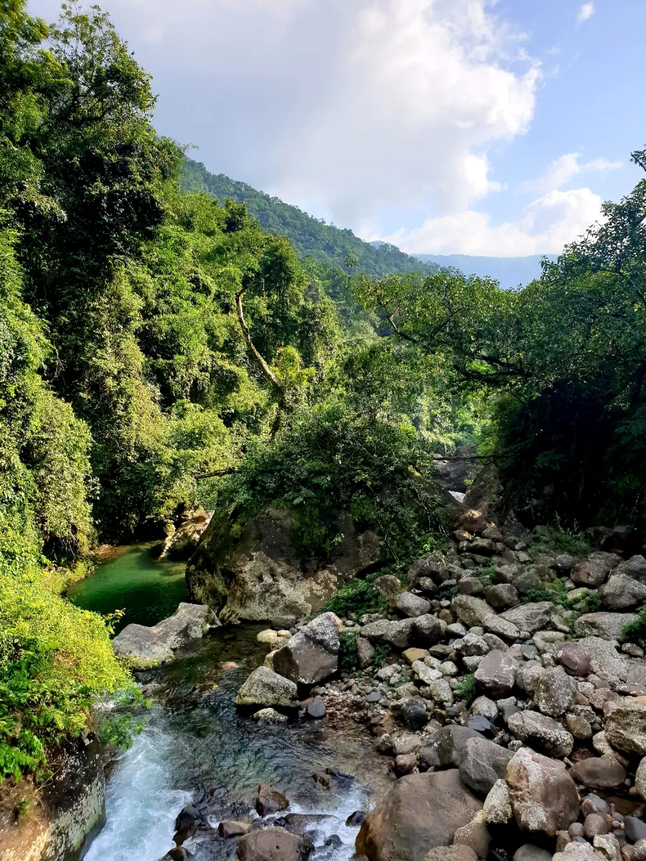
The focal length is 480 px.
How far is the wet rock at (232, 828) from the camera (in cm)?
557.4
